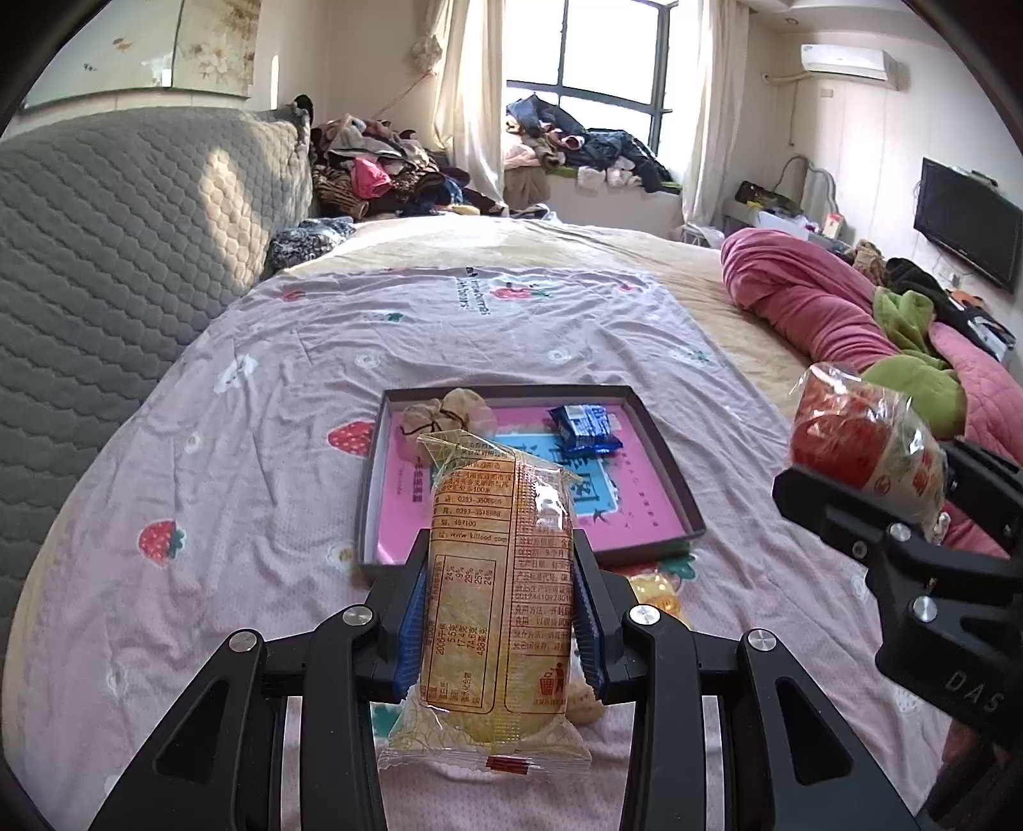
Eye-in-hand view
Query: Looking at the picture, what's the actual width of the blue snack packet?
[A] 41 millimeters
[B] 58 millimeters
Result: [B]
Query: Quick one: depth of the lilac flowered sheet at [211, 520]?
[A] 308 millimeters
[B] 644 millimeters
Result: [A]
